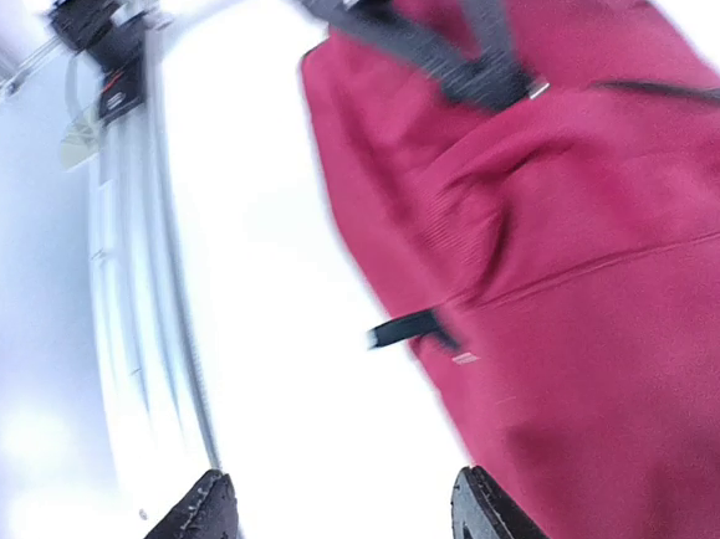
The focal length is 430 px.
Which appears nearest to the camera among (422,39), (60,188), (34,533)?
(422,39)

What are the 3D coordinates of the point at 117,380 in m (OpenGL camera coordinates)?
(-0.210, -0.097, -0.323)

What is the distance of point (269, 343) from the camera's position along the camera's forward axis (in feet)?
1.05

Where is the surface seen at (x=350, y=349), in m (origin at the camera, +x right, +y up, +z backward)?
(-0.007, -0.058, -0.307)

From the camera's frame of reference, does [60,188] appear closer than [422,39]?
No

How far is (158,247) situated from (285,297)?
5.50 inches

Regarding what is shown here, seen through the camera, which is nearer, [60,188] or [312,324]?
[312,324]

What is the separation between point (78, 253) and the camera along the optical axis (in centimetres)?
37.4

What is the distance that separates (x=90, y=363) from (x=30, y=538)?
0.716ft

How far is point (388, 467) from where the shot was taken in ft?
0.91

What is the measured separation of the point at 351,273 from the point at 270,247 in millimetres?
72

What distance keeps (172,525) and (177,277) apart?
31.8 cm

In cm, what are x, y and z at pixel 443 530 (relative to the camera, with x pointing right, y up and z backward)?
(5.9, -18.1, -25.6)

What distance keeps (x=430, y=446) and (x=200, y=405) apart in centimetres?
18.0

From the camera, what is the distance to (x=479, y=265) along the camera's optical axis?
0.533 ft

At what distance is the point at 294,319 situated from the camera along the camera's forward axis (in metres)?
0.32

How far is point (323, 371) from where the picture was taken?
306 millimetres

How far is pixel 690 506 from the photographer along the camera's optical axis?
0.387 ft

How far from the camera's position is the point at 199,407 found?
314 millimetres

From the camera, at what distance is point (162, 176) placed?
39.4cm

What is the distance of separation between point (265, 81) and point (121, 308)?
26.6cm

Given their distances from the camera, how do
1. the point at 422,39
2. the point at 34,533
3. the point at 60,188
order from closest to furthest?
the point at 422,39 → the point at 34,533 → the point at 60,188

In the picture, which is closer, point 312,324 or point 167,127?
point 312,324
